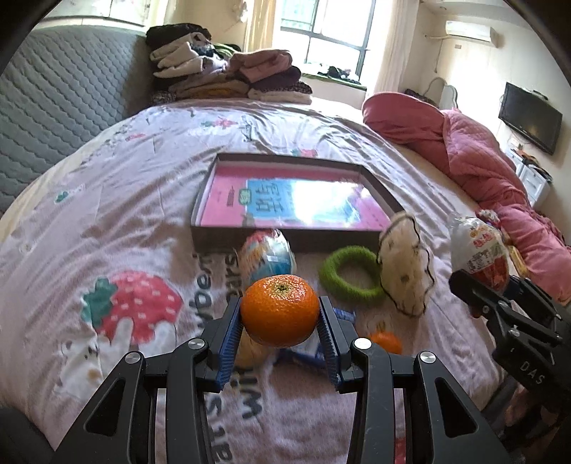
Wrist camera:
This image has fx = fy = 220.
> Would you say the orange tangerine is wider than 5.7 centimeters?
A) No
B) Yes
A
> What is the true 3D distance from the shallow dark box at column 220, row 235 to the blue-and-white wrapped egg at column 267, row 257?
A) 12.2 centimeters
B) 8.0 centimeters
B
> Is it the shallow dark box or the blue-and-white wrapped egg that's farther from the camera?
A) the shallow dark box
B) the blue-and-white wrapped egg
A
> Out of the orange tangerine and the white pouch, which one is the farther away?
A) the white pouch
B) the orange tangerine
A
